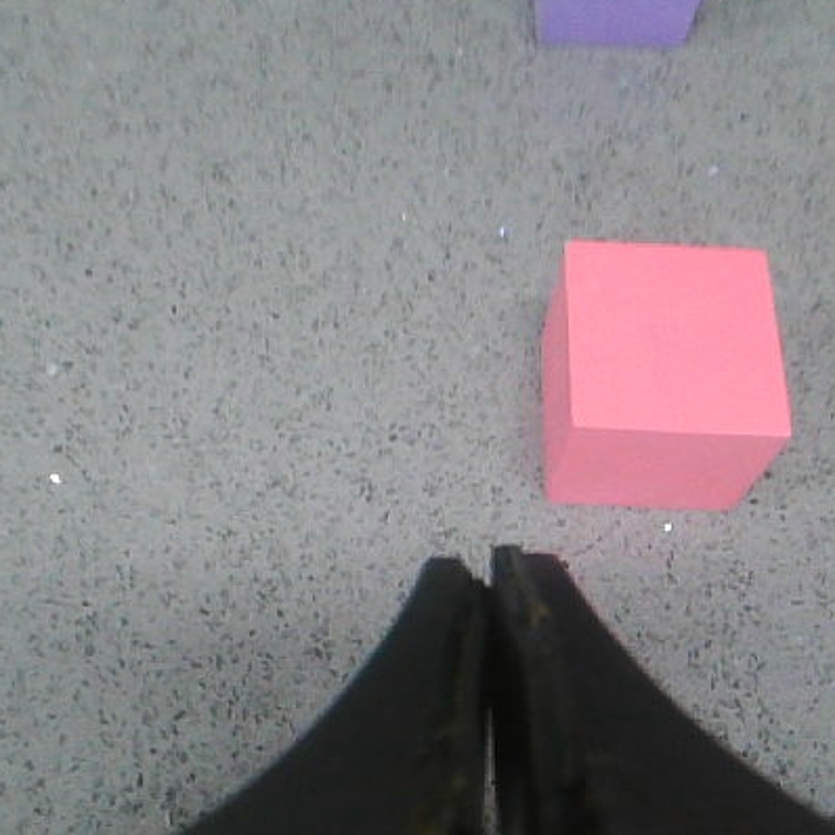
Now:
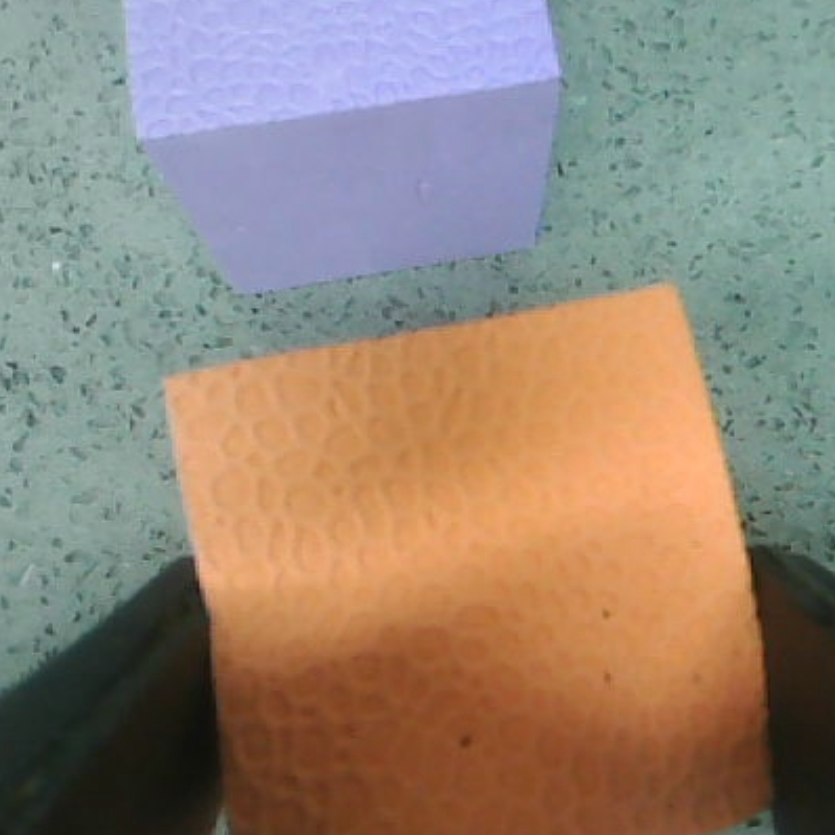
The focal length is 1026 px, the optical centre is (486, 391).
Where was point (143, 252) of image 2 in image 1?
[494, 18]
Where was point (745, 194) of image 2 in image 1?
[785, 40]
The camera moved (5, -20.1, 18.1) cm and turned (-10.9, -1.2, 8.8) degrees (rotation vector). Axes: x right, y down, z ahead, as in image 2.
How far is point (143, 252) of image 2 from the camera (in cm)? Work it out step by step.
Same point in image 1: (494, 18)
Lens distortion: small
Corrected for the turn = (494, 18) rotated by (10.9, 1.2, -8.8) degrees = (439, -220)
Parallax in y = -220 - 252 = -472 px
Pixels from centre = -220 - 391 = -611 px
Depth = (focal length · move down - pixels from centre · move ahead) / parallax = (1026 · (-20.1) - (-611) · 18.1) / (-472) = (-20622.6 - (-11059.1)) / (-472) = -9563.5 / (-472) = 20.3 cm
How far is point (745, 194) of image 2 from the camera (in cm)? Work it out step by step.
Same point in image 1: (785, 40)
Lens distortion: small
Corrected for the turn = (785, 40) rotated by (10.9, 1.2, -8.8) degrees = (759, -248)
Parallax in y = -248 - 194 = -442 px
Pixels from centre = -248 - 391 = -639 px
Depth = (focal length · move down - pixels from centre · move ahead) / parallax = (1026 · (-20.1) - (-639) · 18.1) / (-442) = (-20622.6 - (-11565.9)) / (-442) = -9056.7 / (-442) = 20.5 cm
